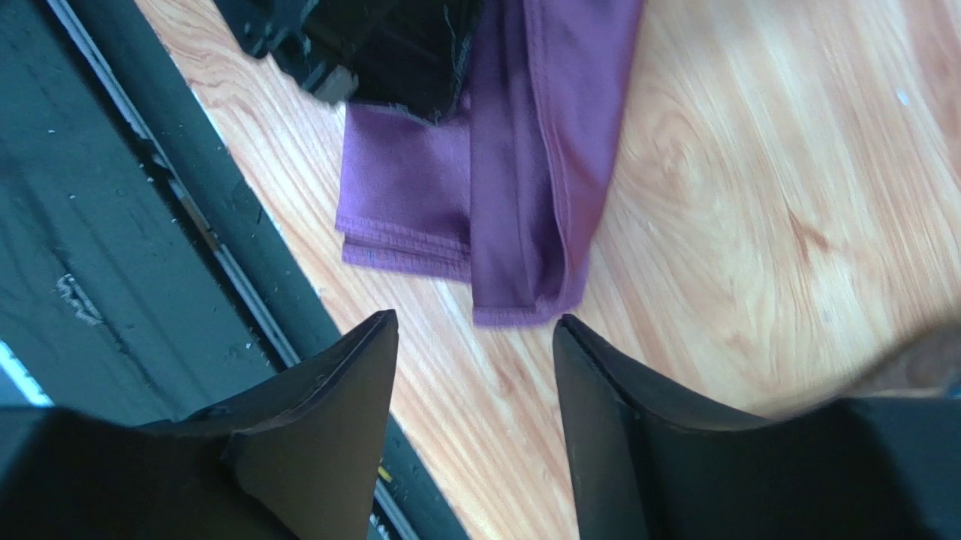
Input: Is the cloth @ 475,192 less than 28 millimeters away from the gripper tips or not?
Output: no
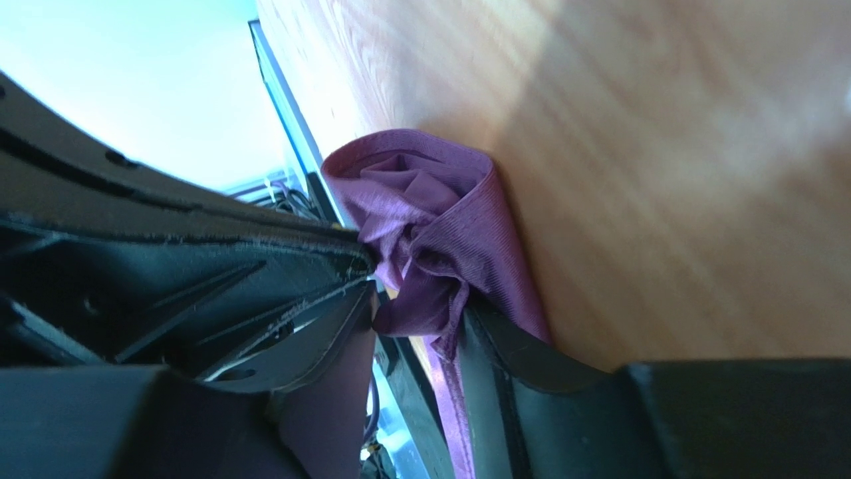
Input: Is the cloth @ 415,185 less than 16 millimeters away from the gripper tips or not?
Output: no
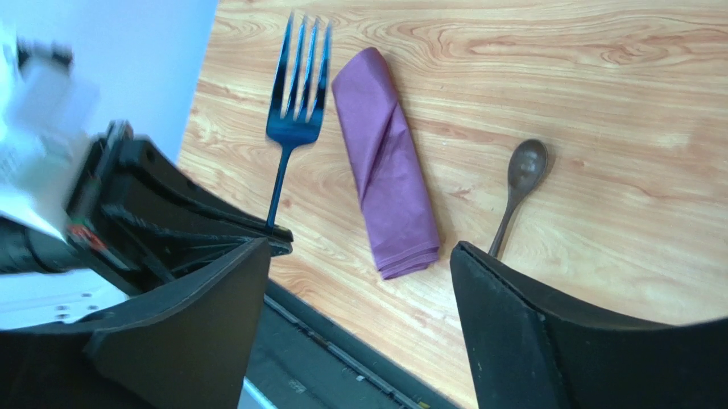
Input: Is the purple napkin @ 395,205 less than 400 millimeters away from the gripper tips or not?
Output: yes
